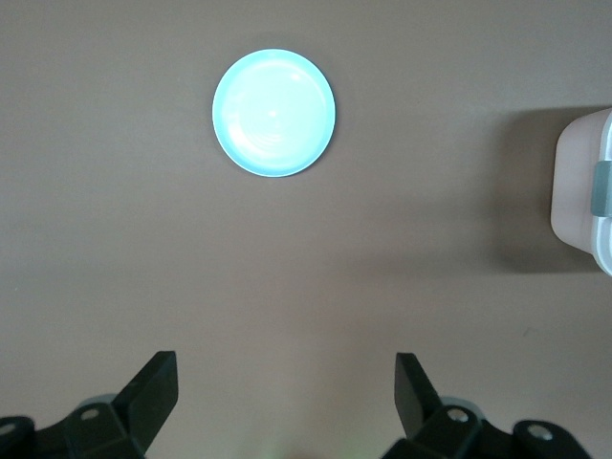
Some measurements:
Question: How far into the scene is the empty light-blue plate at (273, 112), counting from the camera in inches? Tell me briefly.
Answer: It's roughly 22.4 in from the lens.

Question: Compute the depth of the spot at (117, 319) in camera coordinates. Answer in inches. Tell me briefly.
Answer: Approximately 25.3 in.

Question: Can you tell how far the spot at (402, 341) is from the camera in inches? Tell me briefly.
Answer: Maybe 24.8 in.

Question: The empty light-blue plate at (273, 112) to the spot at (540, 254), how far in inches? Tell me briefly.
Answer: The distance is about 19.1 in.

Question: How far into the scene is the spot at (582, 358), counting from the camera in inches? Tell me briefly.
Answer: Estimated at 24.6 in.

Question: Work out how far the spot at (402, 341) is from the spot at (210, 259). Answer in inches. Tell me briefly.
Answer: roughly 13.9 in

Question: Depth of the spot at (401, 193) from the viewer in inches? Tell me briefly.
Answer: It's roughly 23.1 in from the lens.

